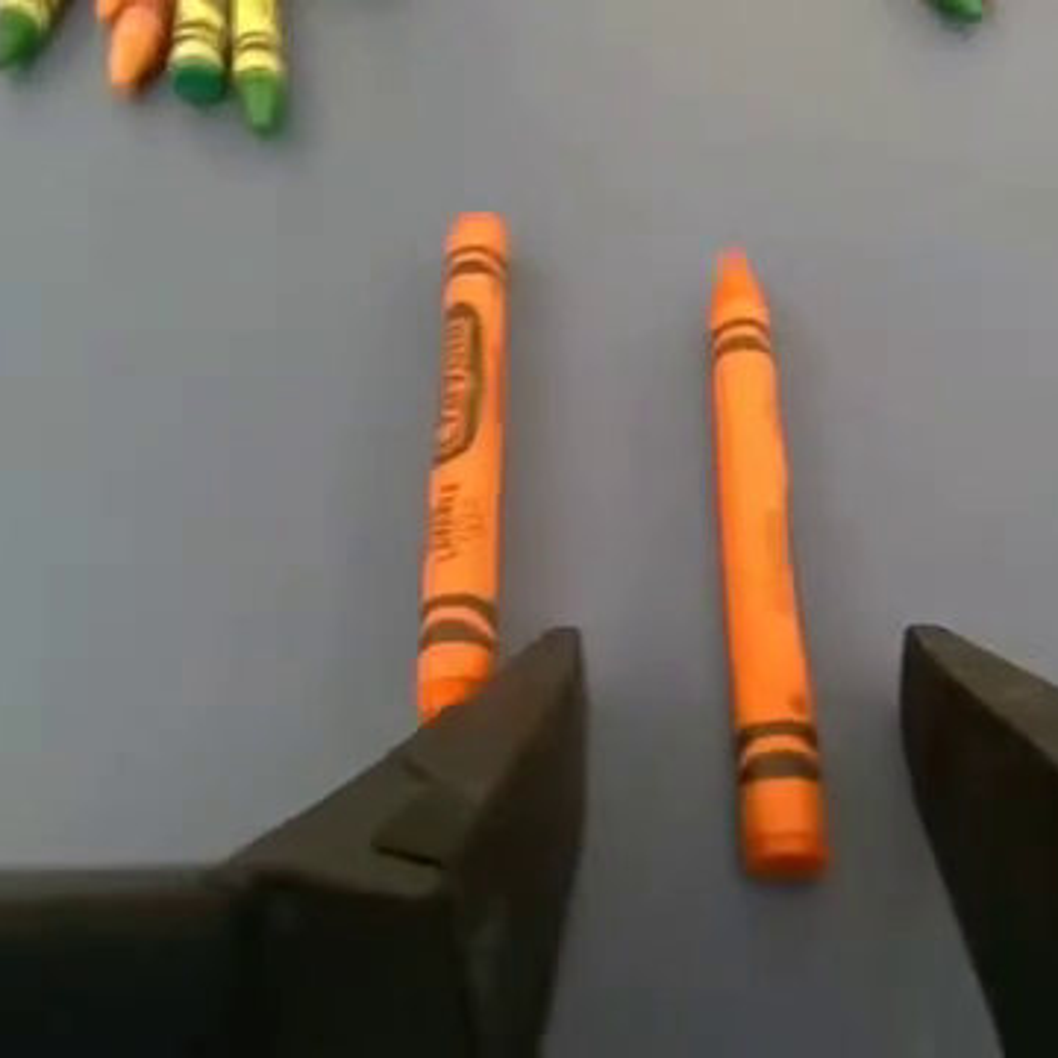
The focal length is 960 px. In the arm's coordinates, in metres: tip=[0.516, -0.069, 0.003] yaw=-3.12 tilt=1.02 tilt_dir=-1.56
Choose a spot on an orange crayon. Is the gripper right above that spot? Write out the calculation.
Orange crayon: at (780, 750)
Spot straight below the gripper: (739, 692)
Error right in the picture ≈ 0.004 m
Error up in the picture ≈ -0.008 m
Picture right, in the arm's axes = (cos(yaw), sin(yaw)) = (cos(-3.12), sin(-3.12)) = (-1.000, -0.022)
Picture up, in the arm's axes = (-sin(yaw), cos(yaw)) = (0.022, -1.000)
Move = error right × picture right + error up × picture up = 0.004 × (-1.000, -0.022) + (-0.008) × (0.022, -1.000) = (-0.004, 0.008) m
Target = tip + move = (0.516, -0.069) + (-0.004, 0.008) = (0.512, -0.061) m
Distance to move = √((-0.004)² + 0.008²) = 0.009 m
Lined up (within 0.02 m)? 0.009 < 0.02, so yes
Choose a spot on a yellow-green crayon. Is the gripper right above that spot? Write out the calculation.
Yellow-green crayon: at (271, 86)
Spot straight below the gripper: (739, 692)
Error right in the picture ≈ -0.079 m
Error up in the picture ≈ 0.116 m
Picture right, in the arm's axes = (cos(yaw), sin(yaw)) = (cos(-3.12), sin(-3.12)) = (-1.000, -0.022)
Picture up, in the arm's axes = (-sin(yaw), cos(yaw)) = (0.022, -1.000)
Move = error right × picture right + error up × picture up = -0.079 × (-1.000, -0.022) + 0.116 × (0.022, -1.000) = (0.082, -0.114) m
Target = tip + move = (0.516, -0.069) + (0.082, -0.114) = (0.598, -0.183) m
Distance to move = √(0.082² + (-0.114)²) = 0.140 m
Lined up (within 0.02 m)? 0.140 ≥ 0.02, so no
